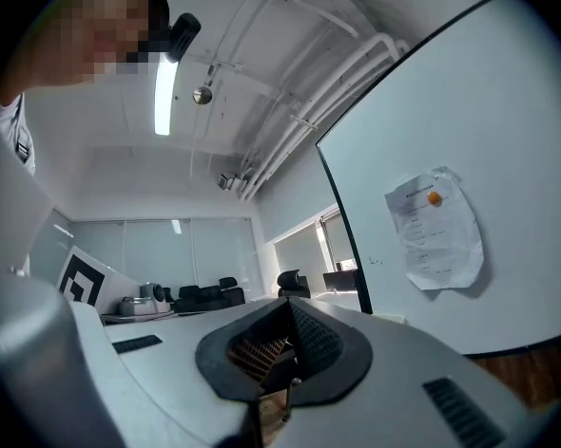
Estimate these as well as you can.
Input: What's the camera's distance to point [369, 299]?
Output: about 0.40 m
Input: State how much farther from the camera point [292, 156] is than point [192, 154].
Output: about 0.43 m
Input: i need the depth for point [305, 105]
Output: about 1.36 m
